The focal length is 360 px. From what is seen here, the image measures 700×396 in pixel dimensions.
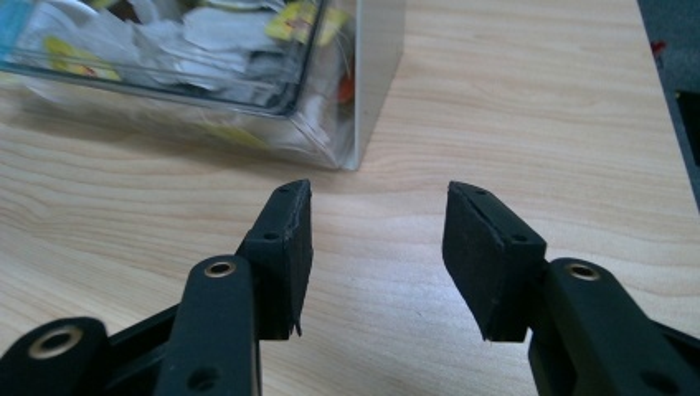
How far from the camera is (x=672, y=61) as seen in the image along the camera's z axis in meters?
1.244

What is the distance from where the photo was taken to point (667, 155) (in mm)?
198

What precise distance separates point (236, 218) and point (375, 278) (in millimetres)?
81

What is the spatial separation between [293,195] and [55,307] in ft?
0.502

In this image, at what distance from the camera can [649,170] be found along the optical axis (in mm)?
192

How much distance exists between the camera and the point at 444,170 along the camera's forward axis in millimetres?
202

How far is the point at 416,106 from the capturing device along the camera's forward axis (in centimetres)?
23.4

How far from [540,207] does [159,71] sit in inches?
7.62

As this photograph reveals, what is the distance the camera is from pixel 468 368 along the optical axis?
5.61 inches

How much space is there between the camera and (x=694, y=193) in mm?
196

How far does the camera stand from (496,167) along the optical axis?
201 mm

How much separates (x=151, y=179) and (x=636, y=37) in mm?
351

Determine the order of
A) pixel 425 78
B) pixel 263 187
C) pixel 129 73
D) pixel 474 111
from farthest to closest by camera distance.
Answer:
pixel 425 78 → pixel 474 111 → pixel 263 187 → pixel 129 73

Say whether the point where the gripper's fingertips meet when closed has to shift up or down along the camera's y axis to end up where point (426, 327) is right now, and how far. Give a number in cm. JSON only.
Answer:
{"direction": "down", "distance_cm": 4.9}

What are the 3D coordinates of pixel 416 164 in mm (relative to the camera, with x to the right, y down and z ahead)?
(39, -19, 206)

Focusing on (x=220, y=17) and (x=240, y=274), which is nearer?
(x=240, y=274)

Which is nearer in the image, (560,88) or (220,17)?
(220,17)

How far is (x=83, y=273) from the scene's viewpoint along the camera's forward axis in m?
0.179

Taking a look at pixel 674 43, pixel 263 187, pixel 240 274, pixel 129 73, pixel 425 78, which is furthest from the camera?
pixel 674 43

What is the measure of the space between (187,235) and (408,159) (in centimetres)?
12.8

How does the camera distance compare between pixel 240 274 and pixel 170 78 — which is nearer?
pixel 240 274

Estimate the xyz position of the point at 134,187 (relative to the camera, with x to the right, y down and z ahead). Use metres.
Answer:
(-0.127, -0.006, 0.210)

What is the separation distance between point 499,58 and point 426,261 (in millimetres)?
174

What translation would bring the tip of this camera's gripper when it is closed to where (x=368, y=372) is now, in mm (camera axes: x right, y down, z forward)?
(-1, 64, 32)

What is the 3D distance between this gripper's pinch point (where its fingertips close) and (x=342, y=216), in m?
0.077

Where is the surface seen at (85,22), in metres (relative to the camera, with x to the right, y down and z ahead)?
(-0.125, -0.083, 0.168)

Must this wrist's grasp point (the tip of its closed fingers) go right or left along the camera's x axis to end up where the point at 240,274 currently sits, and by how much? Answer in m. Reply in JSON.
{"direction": "left", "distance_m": 0.030}
